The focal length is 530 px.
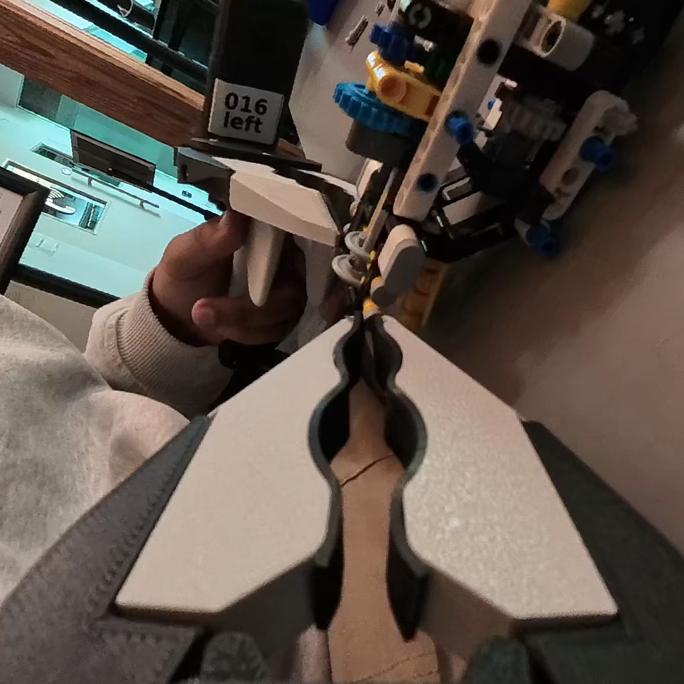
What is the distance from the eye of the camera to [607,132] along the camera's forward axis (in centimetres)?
12.6

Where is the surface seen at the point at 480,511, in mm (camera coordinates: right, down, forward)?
(21, 25, 75)

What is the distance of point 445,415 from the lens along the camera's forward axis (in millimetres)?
94

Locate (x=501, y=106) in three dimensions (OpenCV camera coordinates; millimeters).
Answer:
(41, -59, 134)

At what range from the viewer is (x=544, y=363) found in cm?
13.0

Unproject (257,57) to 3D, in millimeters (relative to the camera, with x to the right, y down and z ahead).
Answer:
(-43, -151, 293)

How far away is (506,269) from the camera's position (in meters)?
0.16

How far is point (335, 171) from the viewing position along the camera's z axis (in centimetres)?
36.6

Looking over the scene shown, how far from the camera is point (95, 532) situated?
0.07 m

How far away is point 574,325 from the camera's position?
126 millimetres

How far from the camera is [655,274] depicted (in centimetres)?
11.0

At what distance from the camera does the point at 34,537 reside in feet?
0.78
